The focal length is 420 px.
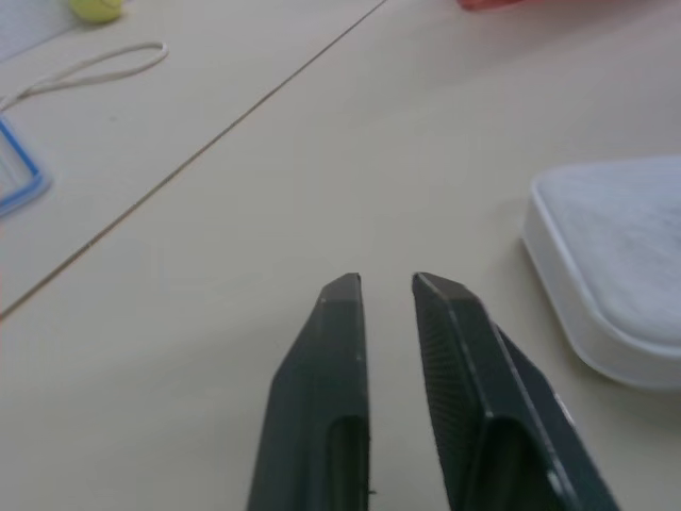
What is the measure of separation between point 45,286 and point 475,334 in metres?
0.236

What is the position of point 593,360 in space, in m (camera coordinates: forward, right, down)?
(0.128, 0.078, 0.032)

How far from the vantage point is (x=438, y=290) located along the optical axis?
0.269 feet

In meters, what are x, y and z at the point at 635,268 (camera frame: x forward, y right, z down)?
(0.126, 0.090, 0.004)

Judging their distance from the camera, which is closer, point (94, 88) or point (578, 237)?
point (578, 237)

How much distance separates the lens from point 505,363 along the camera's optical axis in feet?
0.209

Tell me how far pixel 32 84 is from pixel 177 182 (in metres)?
0.306

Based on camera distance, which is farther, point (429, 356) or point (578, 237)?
point (578, 237)

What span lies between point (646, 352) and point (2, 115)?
0.517 metres

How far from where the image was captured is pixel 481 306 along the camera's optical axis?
7.4cm

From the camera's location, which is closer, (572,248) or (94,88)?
(572,248)

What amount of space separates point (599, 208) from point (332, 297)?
116 millimetres

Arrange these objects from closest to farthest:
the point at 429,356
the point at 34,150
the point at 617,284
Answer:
the point at 429,356, the point at 617,284, the point at 34,150

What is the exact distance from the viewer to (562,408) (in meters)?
0.060

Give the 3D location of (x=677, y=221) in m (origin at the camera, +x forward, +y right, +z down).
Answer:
(0.134, 0.109, -0.011)

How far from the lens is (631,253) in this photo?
13.0 cm

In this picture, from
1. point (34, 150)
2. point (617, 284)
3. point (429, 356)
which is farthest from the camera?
point (34, 150)

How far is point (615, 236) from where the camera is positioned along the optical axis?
13.5 cm

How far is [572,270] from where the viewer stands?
133mm

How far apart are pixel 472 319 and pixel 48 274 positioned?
0.240 metres

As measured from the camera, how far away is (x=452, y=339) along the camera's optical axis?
0.068 meters

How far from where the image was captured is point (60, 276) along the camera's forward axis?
22.5 centimetres
